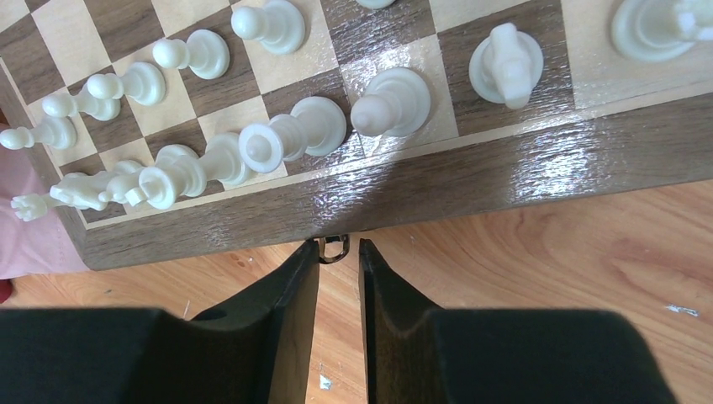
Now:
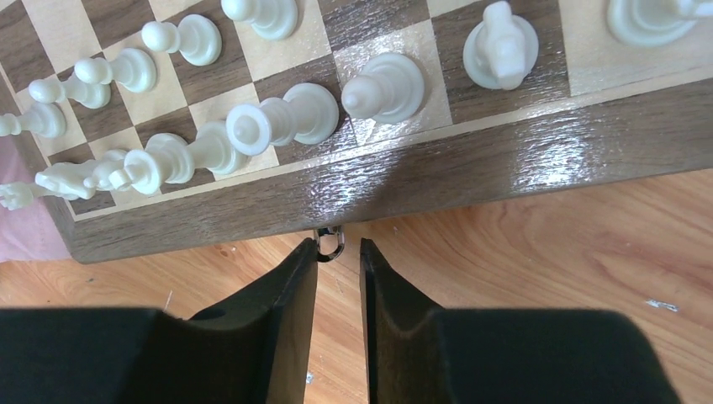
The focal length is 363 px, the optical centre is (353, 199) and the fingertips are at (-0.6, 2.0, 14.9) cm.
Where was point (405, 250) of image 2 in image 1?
[422, 258]
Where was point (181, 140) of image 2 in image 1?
[192, 152]
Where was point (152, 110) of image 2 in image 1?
[161, 122]
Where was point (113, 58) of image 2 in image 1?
[123, 73]
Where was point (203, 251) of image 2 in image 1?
[219, 261]
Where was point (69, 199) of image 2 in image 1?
[80, 209]
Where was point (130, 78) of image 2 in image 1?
[140, 92]
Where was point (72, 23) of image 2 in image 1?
[82, 37]
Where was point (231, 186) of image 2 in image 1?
[240, 196]
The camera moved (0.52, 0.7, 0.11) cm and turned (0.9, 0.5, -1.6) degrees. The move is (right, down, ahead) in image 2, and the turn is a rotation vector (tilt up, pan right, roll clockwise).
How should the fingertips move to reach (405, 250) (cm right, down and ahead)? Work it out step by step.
In image 1: (422, 258)
Lens distortion: small
Without the rotation = (422, 258) rotated by (-0.9, -0.5, 1.6) degrees = (417, 266)
Disparity in y = 266 - 250 = 16 px
Pixels from centre = 266 - 199 = 67 px
Depth = (focal length * move down - pixels from centre * move ahead) / disparity = (363 * 0.7 - 67 * 0.11) / 16 = (254.1 - 7.37) / 16 = 246.73 / 16 = 15.4 cm
Right of the camera = (x - centre x) * depth / focal length = (405 - 353) * 15.4 / 363 = 2.2 cm
Down from the camera = (y - centre y) * depth / focal length = (250 - 199) * 15.4 / 363 = 2.2 cm
Offset = (right, down, depth) - fingertips = (2.2, 2.2, 15.4) - (-0.6, 2.0, 14.9) = (2.8, 0.2, 0.5) cm
Between the fingers? maybe
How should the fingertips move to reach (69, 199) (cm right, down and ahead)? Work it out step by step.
In image 1: (80, 209)
Lens distortion: small
Without the rotation = (80, 209) rotated by (-0.9, -0.5, 1.6) degrees = (75, 207)
Disparity in y = 207 - 199 = 8 px, too small to triangulate
Depth ~ 17.7 cm
Right of the camera ~ -14.0 cm
Down from the camera ~ 0.0 cm
Offset = (right, down, depth) - fingertips = (-14.0, 0.0, 17.7) - (-0.6, 2.0, 14.9) = (-13.4, -2.0, 2.8) cm
Between the fingers? no
